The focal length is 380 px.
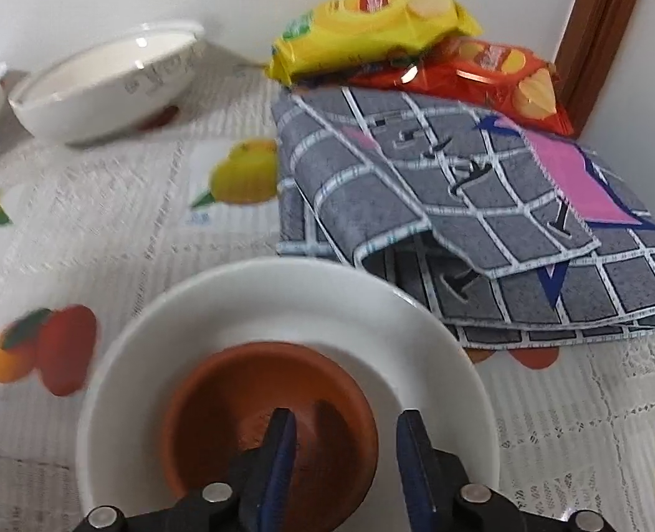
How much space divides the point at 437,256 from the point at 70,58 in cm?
42.8

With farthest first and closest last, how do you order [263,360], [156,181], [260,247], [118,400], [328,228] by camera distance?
[156,181]
[260,247]
[328,228]
[263,360]
[118,400]

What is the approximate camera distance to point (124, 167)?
0.843 ft

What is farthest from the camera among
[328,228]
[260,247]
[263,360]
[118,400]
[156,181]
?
[156,181]

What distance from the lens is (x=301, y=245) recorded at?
0.614ft

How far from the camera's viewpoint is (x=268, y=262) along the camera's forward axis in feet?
0.421

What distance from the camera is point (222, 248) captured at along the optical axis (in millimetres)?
210

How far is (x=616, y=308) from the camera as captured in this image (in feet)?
0.554

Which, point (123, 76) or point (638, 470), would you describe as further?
point (123, 76)

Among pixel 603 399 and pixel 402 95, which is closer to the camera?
pixel 603 399

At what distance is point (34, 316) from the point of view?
17.4cm

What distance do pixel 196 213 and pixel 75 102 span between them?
5.66 inches

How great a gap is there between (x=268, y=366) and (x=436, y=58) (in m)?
0.303

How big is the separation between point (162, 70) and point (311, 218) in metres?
0.188

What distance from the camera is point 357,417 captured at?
0.368 feet

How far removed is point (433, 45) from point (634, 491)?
1.132ft

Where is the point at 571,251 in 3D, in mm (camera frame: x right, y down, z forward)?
(136, -13, 185)

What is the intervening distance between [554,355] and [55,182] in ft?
1.208

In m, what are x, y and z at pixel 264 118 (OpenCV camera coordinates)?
(-0.053, -0.127, 0.307)

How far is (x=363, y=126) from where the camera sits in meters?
0.231

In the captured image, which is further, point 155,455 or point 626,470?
point 626,470

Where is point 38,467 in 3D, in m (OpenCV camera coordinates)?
(-0.139, 0.087, 0.123)

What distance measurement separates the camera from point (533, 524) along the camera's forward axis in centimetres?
6.0
